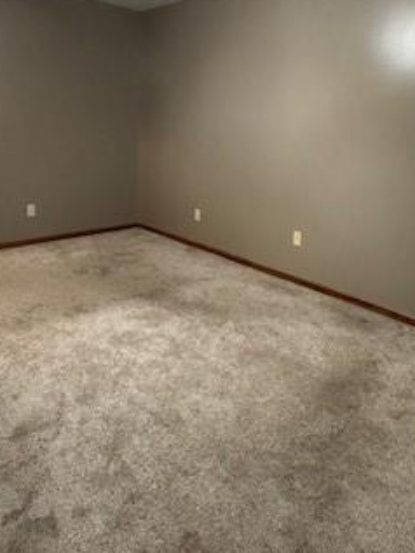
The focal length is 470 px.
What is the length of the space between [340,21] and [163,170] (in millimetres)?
2361

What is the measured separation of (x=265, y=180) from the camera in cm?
383

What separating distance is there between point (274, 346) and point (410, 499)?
114 centimetres

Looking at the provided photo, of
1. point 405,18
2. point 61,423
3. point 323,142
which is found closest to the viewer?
point 61,423

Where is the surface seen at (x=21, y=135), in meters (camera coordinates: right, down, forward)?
(-1.71, -1.32, 4.19)

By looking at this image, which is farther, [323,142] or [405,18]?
[323,142]

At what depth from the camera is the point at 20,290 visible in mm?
3446

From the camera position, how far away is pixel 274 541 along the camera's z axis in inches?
63.4

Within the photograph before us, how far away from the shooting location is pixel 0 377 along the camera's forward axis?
2398 millimetres

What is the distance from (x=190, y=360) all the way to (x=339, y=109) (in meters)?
1.99

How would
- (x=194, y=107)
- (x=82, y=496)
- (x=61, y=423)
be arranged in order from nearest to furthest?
(x=82, y=496) < (x=61, y=423) < (x=194, y=107)

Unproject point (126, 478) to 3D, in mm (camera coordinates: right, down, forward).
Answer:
(-286, 688, 1825)

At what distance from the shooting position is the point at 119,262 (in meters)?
4.14

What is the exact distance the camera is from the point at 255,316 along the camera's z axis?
10.4ft

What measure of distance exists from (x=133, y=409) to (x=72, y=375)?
16.5 inches

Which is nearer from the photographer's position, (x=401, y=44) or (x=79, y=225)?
(x=401, y=44)

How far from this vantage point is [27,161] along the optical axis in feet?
14.1

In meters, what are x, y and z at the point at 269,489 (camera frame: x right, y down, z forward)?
(0.22, 0.72, 1.81)

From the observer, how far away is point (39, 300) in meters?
3.29

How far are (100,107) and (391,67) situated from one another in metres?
2.93

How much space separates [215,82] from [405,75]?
1.75m

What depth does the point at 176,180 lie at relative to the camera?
469 cm

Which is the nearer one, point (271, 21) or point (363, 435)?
point (363, 435)
